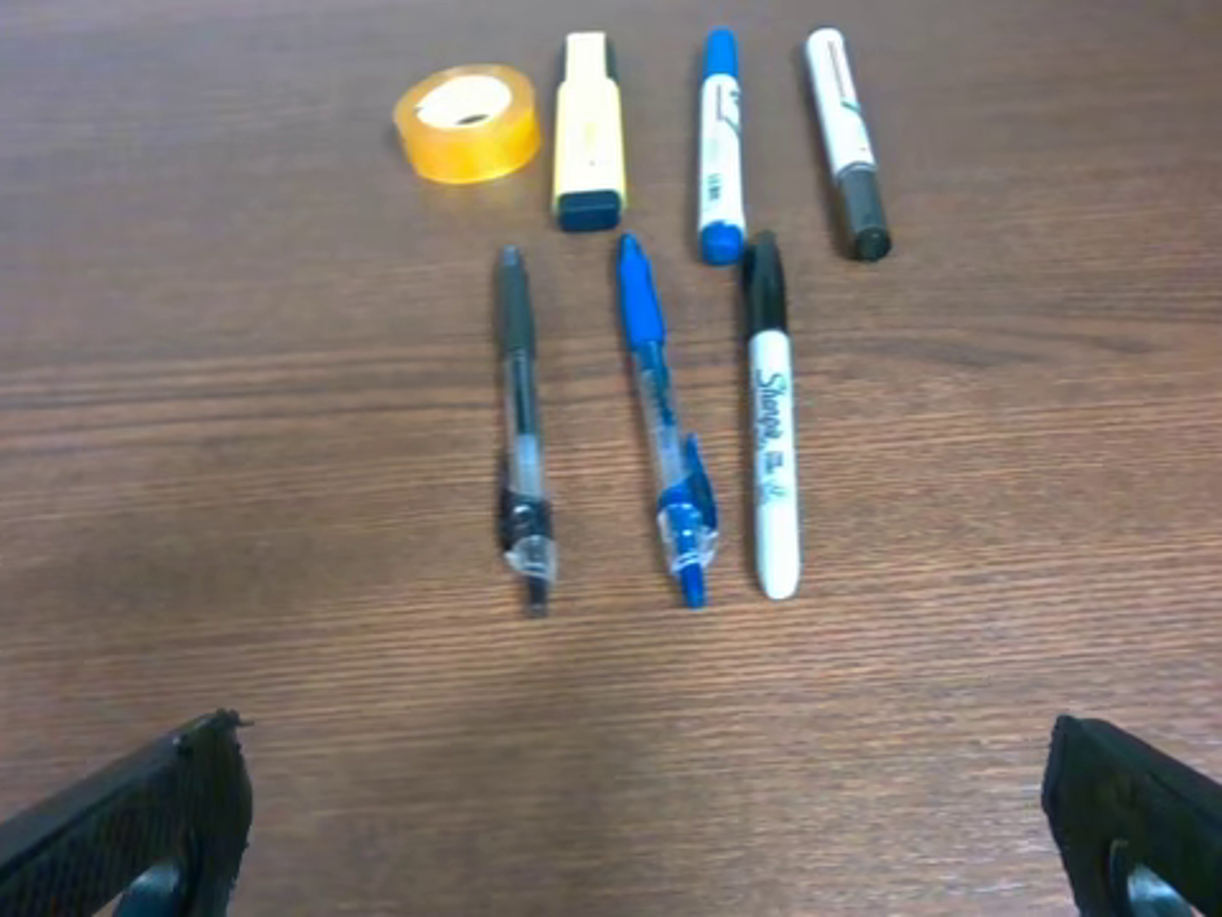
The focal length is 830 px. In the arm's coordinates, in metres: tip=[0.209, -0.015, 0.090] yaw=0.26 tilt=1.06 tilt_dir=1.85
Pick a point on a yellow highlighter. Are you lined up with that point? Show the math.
Yellow highlighter: pixel (589, 115)
Where the gripper would land, going straight down: (671, 896)
Offset right in the image ≈ -0.031 m
Offset up in the image ≈ 0.271 m
Image right, in the arm's axes = (cos(yaw), sin(yaw)) = (cos(0.26), sin(0.26)) = (0.966, 0.257)
Image up, in the arm's axes = (-sin(yaw), cos(yaw)) = (-0.257, 0.966)
Move = offset right * image right + offset up * image up = -0.031 * (0.966, 0.257) + 0.271 * (-0.257, 0.966) = (-0.100, 0.254) m
Goal = tip + move = (0.209, -0.015) + (-0.100, 0.254) = (0.109, 0.239) m
Length of the move = sqrt((-0.100)^2 + 0.254^2) = 0.273 m
Lined up (within 0.02 m)? 0.273 >= 0.02, so no
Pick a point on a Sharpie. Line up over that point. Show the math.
Sharpie: pixel (767, 419)
Where the gripper would land, going straight down: (671, 896)
Offset right in the image ≈ 0.028 m
Offset up in the image ≈ 0.121 m
Image right, in the arm's axes = (cos(yaw), sin(yaw)) = (cos(0.26), sin(0.26)) = (0.966, 0.257)
Image up, in the arm's axes = (-sin(yaw), cos(yaw)) = (-0.257, 0.966)
Move = offset right * image right + offset up * image up = 0.028 * (0.966, 0.257) + 0.121 * (-0.257, 0.966) = (-0.004, 0.124) m
Goal = tip + move = (0.209, -0.015) + (-0.004, 0.124) = (0.205, 0.109) m
Length of the move = sqrt((-0.004)^2 + 0.124^2) = 0.124 m
Lined up before the move (within 0.02 m)? 0.124 >= 0.02, so no
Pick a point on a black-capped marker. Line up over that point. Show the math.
Black-capped marker: pixel (841, 141)
Where the gripper would land, going straight down: (671, 896)
Offset right in the image ≈ 0.065 m
Offset up in the image ≈ 0.251 m
Image right, in the arm's axes = (cos(yaw), sin(yaw)) = (cos(0.26), sin(0.26)) = (0.966, 0.257)
Image up, in the arm's axes = (-sin(yaw), cos(yaw)) = (-0.257, 0.966)
Move = offset right * image right + offset up * image up = 0.065 * (0.966, 0.257) + 0.251 * (-0.257, 0.966) = (-0.002, 0.259) m
Goal = tip + move = (0.209, -0.015) + (-0.002, 0.259) = (0.207, 0.244) m
Length of the move = sqrt((-0.002)^2 + 0.259^2) = 0.259 m
Lined up before the move (within 0.02 m)? 0.259 >= 0.02, so no
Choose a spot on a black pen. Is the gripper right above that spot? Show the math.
Black pen: pixel (518, 419)
Where the gripper would land, going straight down: (671, 896)
Offset right in the image ≈ -0.045 m
Offset up in the image ≈ 0.126 m
Image right, in the arm's axes = (cos(yaw), sin(yaw)) = (cos(0.26), sin(0.26)) = (0.966, 0.257)
Image up, in the arm's axes = (-sin(yaw), cos(yaw)) = (-0.257, 0.966)
Move = offset right * image right + offset up * image up = -0.045 * (0.966, 0.257) + 0.126 * (-0.257, 0.966) = (-0.076, 0.110) m
Goal = tip + move = (0.209, -0.015) + (-0.076, 0.110) = (0.133, 0.095) m
Length of the move = sqrt((-0.076)^2 + 0.110^2) = 0.134 m
Lined up (within 0.02 m)? 0.134 >= 0.02, so no
